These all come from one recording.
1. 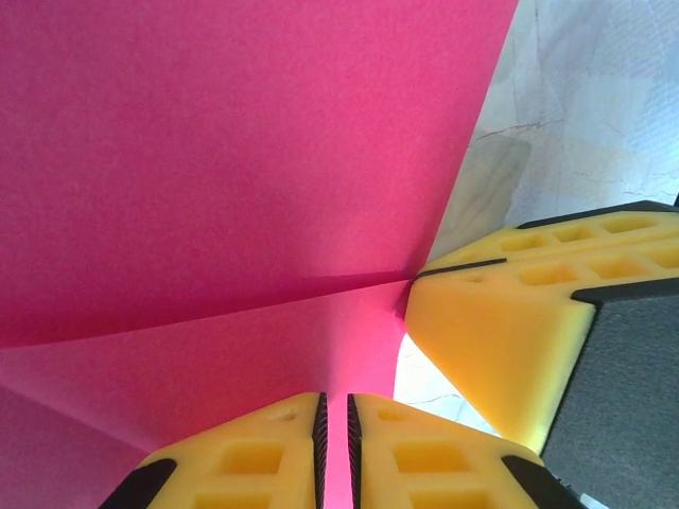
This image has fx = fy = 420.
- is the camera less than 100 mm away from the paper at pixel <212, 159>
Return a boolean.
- True
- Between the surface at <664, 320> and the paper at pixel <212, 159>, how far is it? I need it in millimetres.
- Around 76 mm
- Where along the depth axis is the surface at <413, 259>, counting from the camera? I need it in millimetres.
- Around 100 mm
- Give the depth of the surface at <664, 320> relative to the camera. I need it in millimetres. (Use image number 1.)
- Around 67 mm
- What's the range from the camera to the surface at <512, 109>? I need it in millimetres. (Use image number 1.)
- Around 100 mm
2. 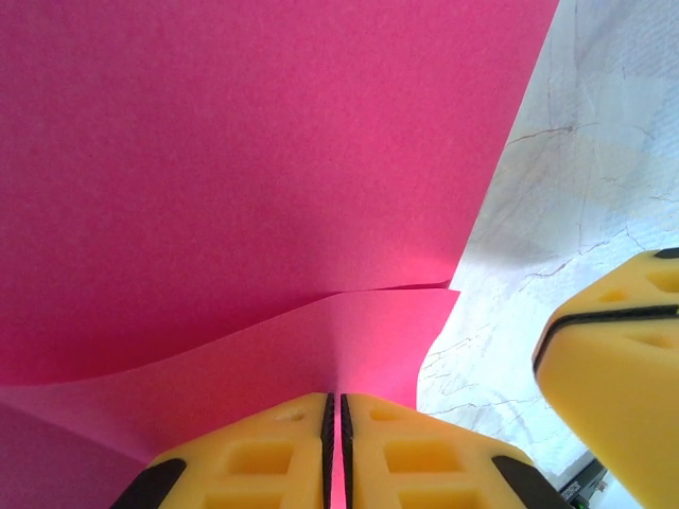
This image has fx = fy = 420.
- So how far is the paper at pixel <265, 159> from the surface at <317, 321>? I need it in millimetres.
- Around 33 mm
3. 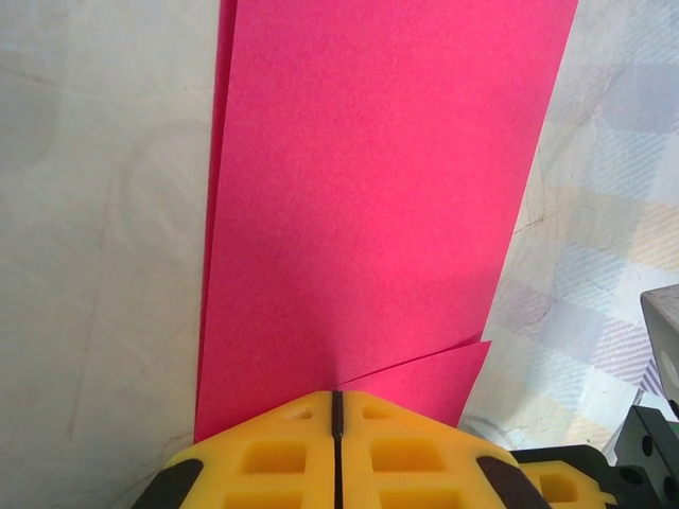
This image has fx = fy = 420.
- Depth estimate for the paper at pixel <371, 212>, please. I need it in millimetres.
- Around 84 mm
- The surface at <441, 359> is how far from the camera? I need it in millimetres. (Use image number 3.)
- Around 123 mm
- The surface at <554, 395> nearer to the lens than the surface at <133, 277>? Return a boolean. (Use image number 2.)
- False
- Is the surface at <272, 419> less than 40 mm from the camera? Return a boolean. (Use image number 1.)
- False
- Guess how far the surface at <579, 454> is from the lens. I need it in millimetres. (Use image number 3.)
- Around 139 mm
